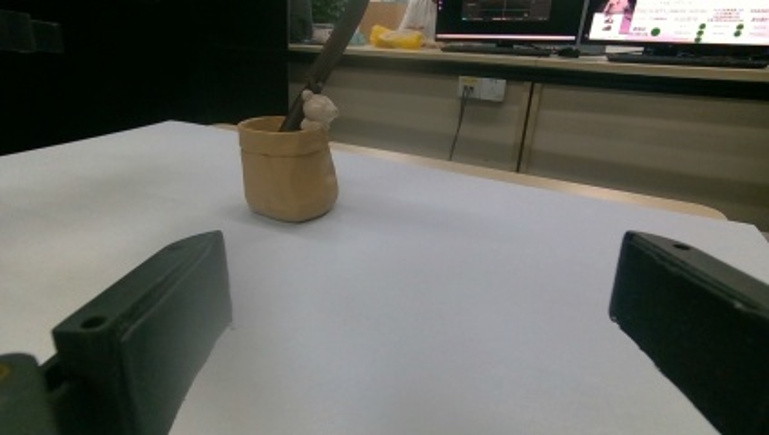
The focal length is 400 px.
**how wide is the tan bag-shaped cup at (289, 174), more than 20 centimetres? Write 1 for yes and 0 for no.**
0

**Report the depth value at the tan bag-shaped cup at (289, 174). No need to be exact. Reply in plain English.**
Looking through the camera, the tan bag-shaped cup at (289, 174) is about 0.32 metres away.

